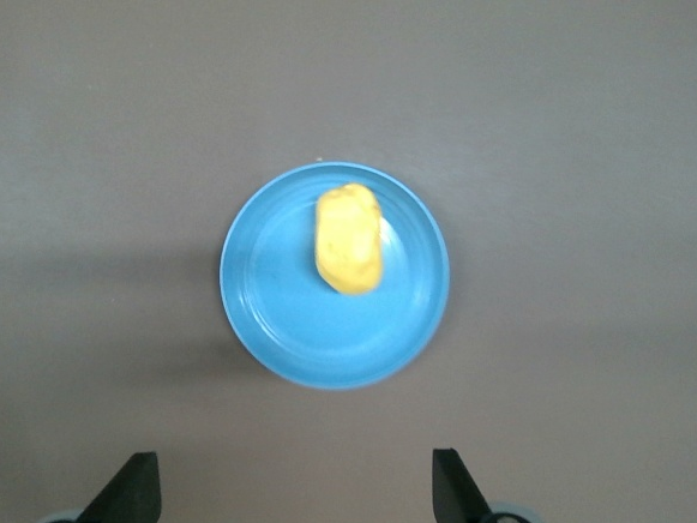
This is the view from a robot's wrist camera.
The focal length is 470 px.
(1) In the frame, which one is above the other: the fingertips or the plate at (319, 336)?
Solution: The plate at (319, 336).
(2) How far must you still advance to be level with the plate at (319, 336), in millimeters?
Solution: 259 millimeters.
